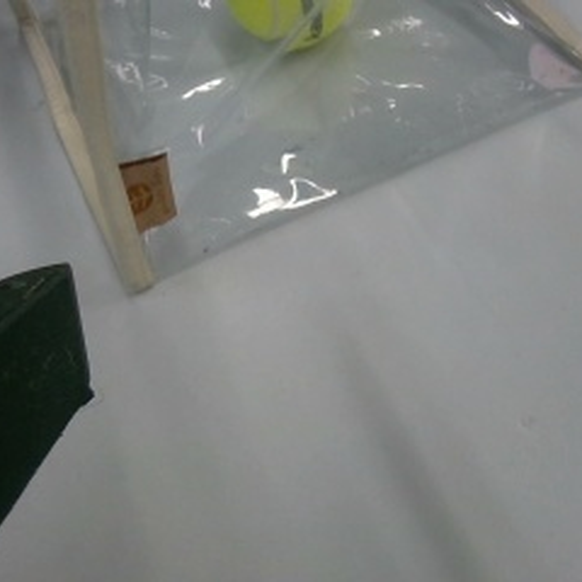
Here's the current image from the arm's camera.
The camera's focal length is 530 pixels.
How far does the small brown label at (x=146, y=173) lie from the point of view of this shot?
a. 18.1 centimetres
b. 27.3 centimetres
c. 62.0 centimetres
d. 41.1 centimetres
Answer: a
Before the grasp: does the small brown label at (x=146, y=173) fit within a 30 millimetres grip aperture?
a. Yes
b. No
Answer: a
